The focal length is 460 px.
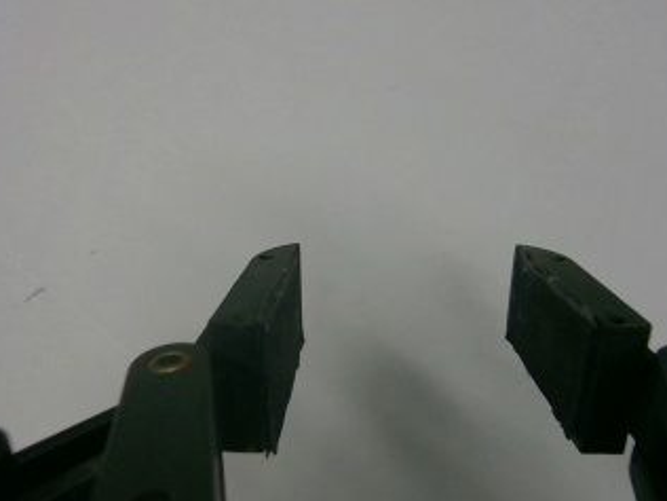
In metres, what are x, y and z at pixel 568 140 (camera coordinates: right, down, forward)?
(0.092, -0.043, 0.172)

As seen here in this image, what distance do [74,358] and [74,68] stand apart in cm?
12.1

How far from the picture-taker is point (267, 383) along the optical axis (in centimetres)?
7.1

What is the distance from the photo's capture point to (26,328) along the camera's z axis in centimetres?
13.6

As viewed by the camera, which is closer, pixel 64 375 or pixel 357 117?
pixel 64 375

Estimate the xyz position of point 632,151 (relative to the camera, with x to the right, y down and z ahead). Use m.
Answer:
(0.117, -0.039, 0.170)

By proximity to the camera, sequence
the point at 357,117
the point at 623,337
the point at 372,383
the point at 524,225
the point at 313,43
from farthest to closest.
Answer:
the point at 313,43 → the point at 357,117 → the point at 524,225 → the point at 372,383 → the point at 623,337

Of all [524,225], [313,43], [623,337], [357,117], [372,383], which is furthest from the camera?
[313,43]

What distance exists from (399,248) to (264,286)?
75 mm

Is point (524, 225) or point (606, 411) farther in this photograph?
point (524, 225)

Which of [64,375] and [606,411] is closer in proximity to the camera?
[606,411]

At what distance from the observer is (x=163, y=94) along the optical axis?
0.183 metres

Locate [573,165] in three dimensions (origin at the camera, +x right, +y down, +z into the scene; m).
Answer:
(0.090, -0.032, 0.166)

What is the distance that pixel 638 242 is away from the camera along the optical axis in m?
0.150

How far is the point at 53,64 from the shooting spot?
7.51 inches

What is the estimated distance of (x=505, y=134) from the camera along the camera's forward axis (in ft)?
0.569

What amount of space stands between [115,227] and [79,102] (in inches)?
2.43

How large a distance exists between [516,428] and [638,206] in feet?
0.314

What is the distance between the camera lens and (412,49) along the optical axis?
0.648 ft

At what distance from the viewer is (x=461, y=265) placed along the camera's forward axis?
14.6 centimetres

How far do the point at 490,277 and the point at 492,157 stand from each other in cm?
5.1

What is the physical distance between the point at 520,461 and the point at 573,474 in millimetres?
14

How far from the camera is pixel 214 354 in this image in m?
0.071
